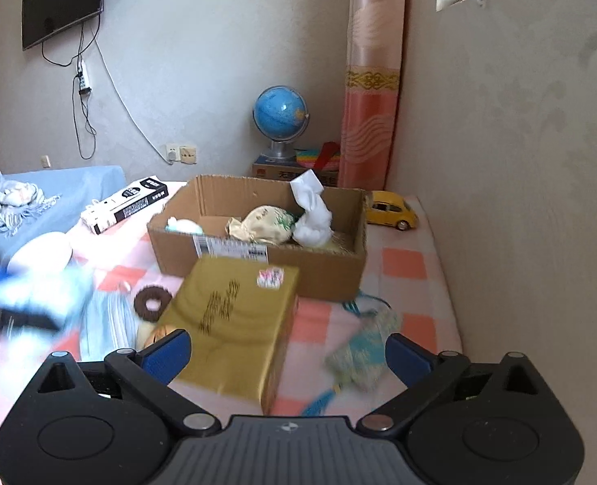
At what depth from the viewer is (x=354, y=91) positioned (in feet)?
2.409

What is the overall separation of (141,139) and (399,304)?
148.8 centimetres

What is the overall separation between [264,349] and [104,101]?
1.624 meters

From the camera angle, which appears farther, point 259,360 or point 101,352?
point 101,352

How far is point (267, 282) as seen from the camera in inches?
9.48

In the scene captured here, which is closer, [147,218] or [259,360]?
[259,360]

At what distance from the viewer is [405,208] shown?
1.371ft

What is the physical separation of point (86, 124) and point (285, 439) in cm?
183.9

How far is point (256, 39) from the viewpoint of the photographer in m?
1.017

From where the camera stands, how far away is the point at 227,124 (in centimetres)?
124.8

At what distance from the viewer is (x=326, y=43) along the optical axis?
999mm

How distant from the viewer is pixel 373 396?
0.716 feet

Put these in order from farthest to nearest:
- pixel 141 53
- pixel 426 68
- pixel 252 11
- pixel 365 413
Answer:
pixel 141 53 → pixel 252 11 → pixel 426 68 → pixel 365 413

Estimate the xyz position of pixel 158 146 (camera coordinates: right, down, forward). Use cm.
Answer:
(-69.0, -48.8, 134.4)

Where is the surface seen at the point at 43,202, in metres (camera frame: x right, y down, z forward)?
(-0.739, -0.135, 0.645)

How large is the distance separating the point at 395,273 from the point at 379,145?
58.8cm

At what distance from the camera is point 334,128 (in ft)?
3.949
